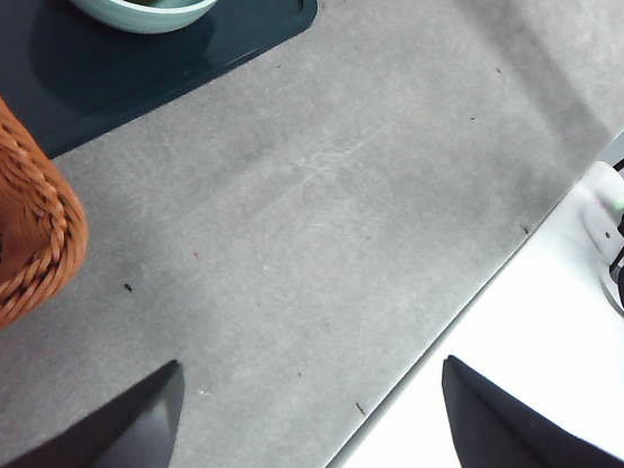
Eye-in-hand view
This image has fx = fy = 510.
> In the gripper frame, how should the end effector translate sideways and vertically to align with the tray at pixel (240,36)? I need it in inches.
left: 2 / up: 3
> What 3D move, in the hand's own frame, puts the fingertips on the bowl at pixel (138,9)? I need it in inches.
left: 4 / up: 4 / forward: 8
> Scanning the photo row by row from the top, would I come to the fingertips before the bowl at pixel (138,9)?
Nope
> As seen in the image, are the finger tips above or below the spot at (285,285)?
Below
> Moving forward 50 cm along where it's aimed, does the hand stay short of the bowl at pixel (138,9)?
Nope
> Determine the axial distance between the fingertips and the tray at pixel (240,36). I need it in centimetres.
29
